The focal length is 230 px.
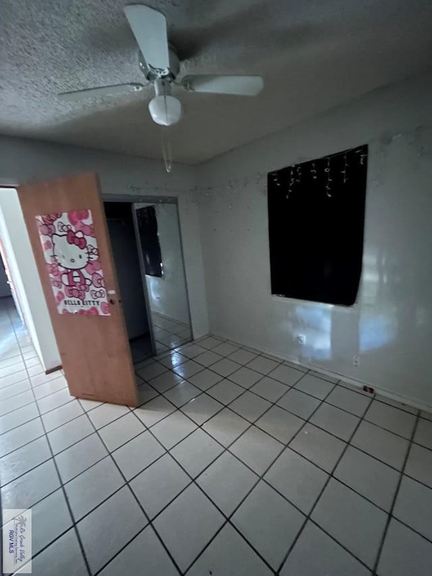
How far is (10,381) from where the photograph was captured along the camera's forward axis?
8.79ft

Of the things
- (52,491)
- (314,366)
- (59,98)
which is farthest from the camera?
(314,366)

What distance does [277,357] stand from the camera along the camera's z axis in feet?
9.07

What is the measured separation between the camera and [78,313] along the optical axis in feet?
6.74

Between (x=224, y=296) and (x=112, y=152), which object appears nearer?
(x=112, y=152)

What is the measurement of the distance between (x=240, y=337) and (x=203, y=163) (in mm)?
2327

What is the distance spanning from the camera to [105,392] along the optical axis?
2178mm

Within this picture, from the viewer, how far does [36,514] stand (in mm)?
1333

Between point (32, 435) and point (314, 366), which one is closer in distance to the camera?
point (32, 435)

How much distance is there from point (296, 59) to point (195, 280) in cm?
247

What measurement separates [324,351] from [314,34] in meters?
2.31

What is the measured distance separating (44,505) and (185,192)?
10.3 ft

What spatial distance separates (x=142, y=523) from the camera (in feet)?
4.10

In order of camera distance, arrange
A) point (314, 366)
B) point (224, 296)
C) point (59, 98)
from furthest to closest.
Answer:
1. point (224, 296)
2. point (314, 366)
3. point (59, 98)

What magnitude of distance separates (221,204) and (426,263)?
208 cm

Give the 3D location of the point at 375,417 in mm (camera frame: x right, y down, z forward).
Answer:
(1236, 1004, 1812)

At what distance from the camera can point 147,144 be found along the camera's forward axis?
234 centimetres

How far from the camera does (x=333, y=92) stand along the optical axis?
167 centimetres

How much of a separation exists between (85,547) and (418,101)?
128 inches

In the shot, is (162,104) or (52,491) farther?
(52,491)

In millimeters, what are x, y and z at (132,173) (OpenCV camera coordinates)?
(-939, -1293, 2637)

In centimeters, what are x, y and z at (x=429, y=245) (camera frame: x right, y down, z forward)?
(150, -30, 164)

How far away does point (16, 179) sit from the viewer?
201 centimetres
